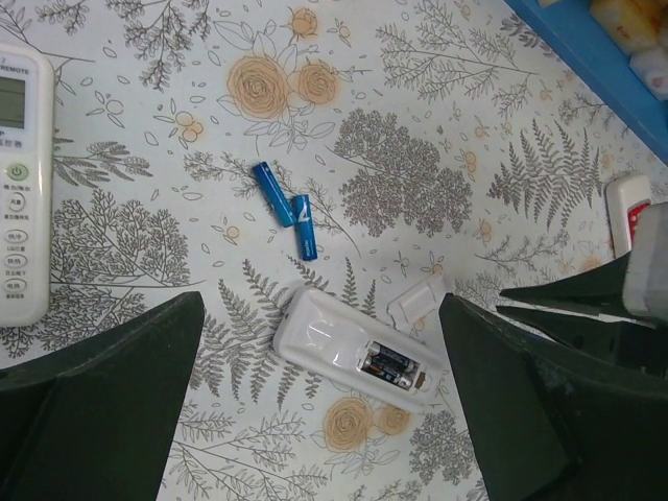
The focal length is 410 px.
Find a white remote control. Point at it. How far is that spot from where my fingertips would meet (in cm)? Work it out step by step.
Where the fingertips would meet: pixel (322, 303), depth: about 14.9 cm
White remote control: pixel (26, 72), depth: about 18.8 cm
Ahead = object depth - fingertip depth = 18.8 - 14.9 = 3.9 cm
Right of the fingertips: about -13.8 cm
Down from the fingertips: about -10.2 cm
Distance = sqrt(ahead^2 + right^2 + down^2) = sqrt(3.9^2 + (-13.8)^2 + (-10.2)^2) = 17.6 cm
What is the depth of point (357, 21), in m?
0.284
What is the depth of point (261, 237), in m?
0.262
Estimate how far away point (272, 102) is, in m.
0.261
